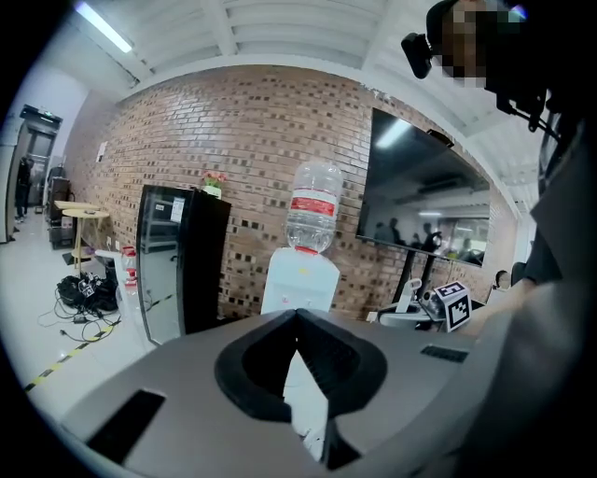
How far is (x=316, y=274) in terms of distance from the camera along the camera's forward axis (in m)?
0.59

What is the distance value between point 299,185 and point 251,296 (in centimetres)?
90.2

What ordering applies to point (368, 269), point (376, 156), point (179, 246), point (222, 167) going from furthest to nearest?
point (368, 269), point (222, 167), point (376, 156), point (179, 246)

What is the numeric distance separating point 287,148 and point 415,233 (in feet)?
3.29

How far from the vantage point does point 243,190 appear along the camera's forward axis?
96.2 centimetres

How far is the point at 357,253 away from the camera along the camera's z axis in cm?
104.4

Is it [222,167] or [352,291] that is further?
[352,291]

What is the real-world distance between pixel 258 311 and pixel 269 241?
588mm

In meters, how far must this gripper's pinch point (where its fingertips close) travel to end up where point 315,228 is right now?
0.53

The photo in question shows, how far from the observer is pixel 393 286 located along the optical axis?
1090 millimetres

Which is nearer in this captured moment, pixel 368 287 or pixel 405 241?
pixel 405 241

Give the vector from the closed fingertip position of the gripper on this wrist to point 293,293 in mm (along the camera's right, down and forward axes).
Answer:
(-41, 213, 478)

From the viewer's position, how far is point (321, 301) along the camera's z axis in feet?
1.98

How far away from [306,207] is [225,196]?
0.69 meters

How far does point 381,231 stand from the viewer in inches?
24.37

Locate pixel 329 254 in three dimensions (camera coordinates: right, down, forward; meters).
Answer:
(0.216, 0.161, 1.033)

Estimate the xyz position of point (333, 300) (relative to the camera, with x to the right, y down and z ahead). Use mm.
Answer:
(265, 548, 1066)

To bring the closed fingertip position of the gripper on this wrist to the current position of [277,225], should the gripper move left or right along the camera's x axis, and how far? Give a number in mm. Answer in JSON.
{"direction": "left", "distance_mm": 176}

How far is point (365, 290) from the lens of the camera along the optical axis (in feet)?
3.53

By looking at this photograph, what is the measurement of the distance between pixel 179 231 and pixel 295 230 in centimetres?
54.6

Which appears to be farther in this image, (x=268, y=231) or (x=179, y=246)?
(x=268, y=231)

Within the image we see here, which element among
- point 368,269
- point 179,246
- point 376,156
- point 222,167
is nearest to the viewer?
point 179,246

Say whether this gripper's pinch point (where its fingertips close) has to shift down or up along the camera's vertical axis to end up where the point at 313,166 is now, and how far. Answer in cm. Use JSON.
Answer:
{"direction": "up", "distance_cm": 36.7}

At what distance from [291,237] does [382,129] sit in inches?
29.62

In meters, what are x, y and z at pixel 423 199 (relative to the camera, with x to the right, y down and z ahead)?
(0.663, -0.183, 0.613)

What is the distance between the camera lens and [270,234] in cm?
99.6

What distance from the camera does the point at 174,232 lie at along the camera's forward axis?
528 mm
